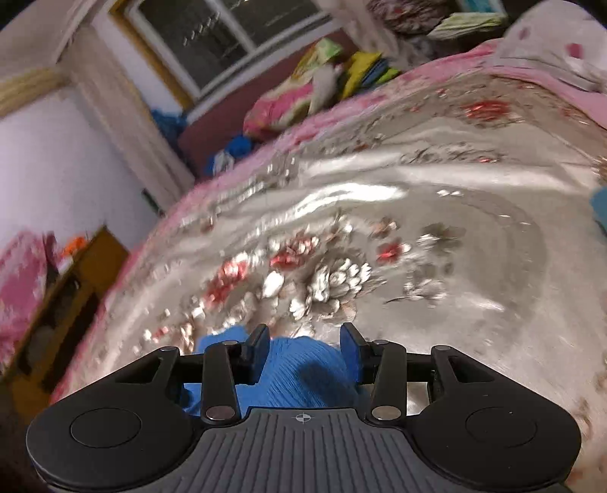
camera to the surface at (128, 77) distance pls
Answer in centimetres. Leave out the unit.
172.4
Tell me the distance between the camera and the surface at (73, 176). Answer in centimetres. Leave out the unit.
161.6
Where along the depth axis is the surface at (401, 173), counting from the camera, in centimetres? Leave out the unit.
38.1
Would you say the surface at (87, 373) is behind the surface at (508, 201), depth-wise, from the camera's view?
yep
